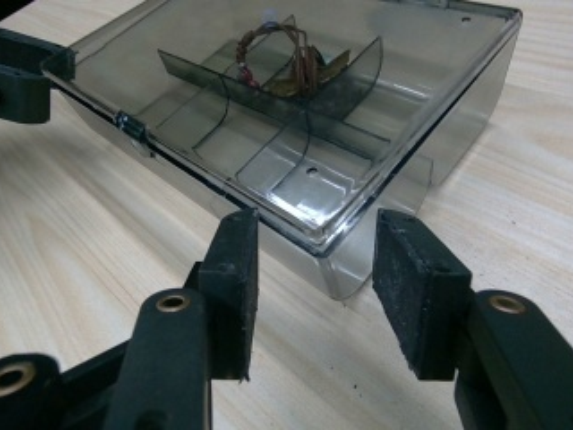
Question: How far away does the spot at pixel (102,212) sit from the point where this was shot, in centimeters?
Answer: 20.5 centimeters

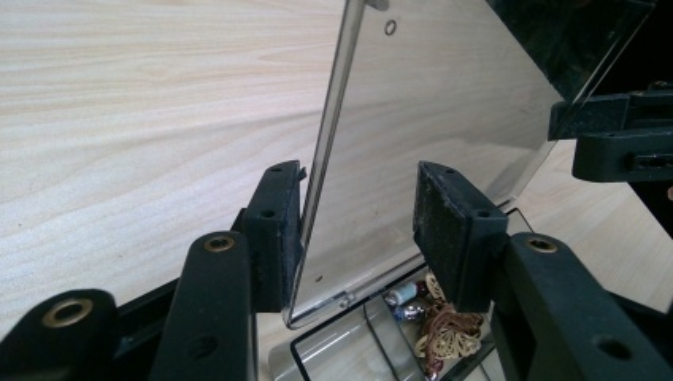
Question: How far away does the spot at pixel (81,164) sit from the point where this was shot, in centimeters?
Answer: 17.0 centimeters

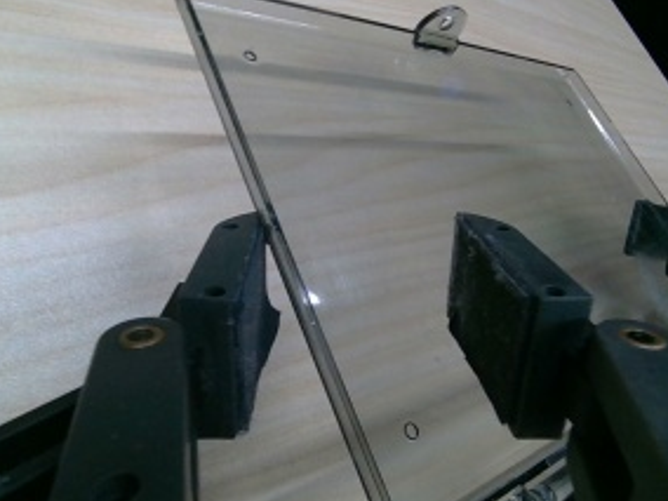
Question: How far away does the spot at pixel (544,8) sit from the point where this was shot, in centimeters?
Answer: 37.7 centimeters

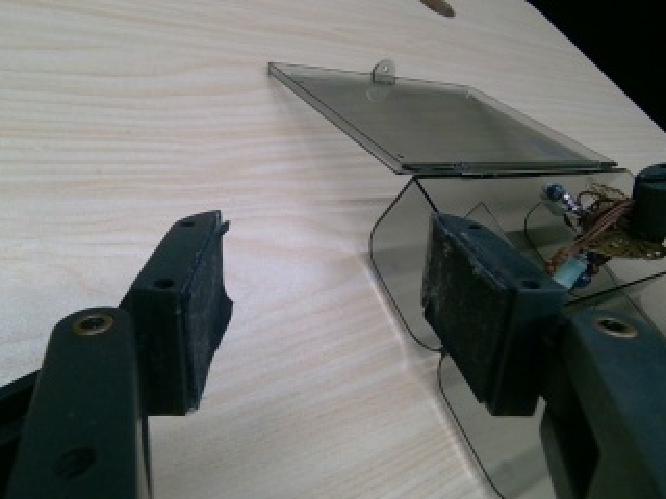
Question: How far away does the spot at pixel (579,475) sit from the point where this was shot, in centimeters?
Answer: 6.8 centimeters

